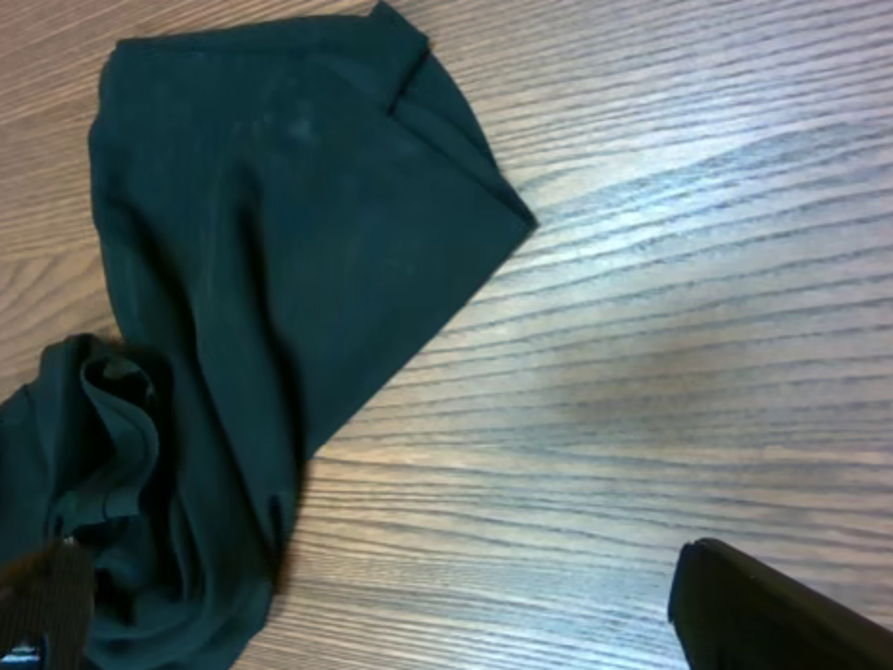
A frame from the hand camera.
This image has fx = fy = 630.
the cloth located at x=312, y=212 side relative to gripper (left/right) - Left
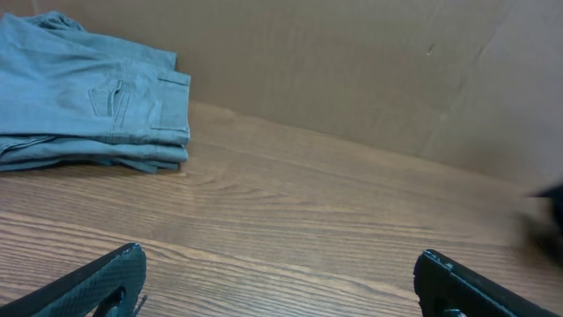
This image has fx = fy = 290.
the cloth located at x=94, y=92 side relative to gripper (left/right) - Left
